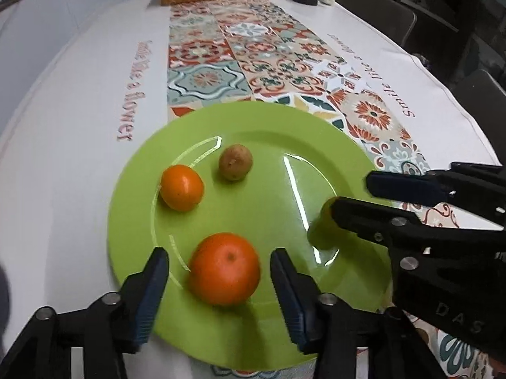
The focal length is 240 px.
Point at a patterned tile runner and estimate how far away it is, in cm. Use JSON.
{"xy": [246, 56], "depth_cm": 31.7}
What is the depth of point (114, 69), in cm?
32.1
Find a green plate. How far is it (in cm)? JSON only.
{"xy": [261, 122], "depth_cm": 21.2}
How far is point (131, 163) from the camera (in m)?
0.185
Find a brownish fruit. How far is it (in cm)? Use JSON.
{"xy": [236, 162], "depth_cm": 17.5}
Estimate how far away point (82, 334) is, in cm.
6.2
